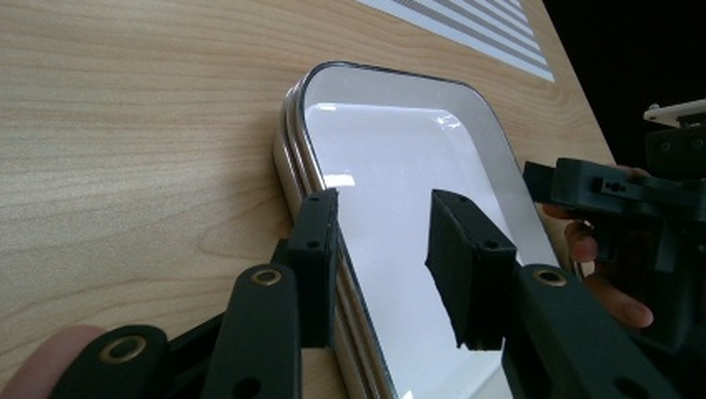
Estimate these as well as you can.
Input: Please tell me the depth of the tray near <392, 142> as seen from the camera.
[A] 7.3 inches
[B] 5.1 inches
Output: A
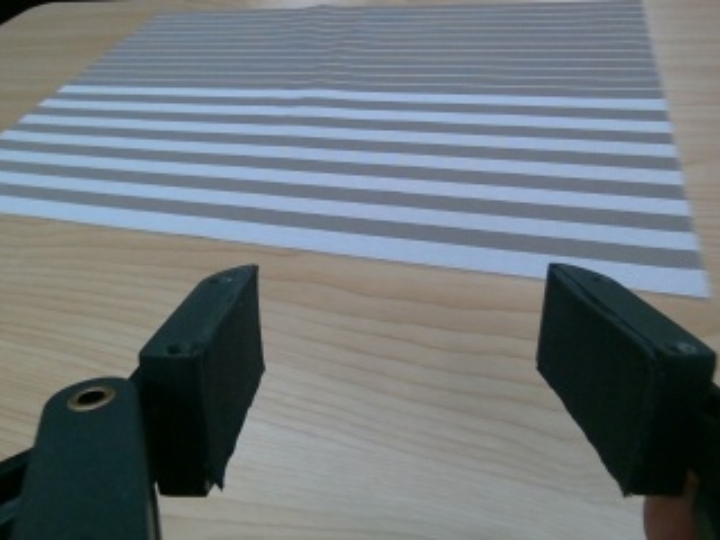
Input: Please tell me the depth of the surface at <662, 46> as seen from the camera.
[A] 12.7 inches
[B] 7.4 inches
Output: A
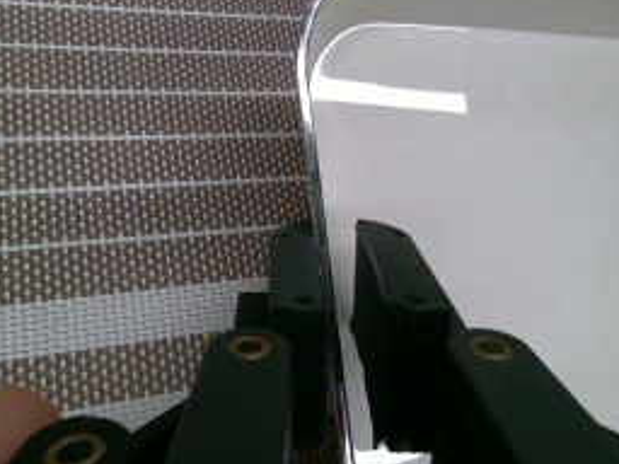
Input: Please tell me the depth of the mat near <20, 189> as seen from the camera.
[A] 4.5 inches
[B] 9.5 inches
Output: A
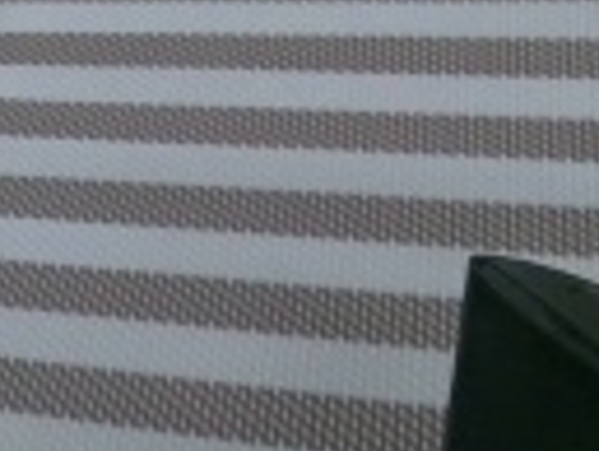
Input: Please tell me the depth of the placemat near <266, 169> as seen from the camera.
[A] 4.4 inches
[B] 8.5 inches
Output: B
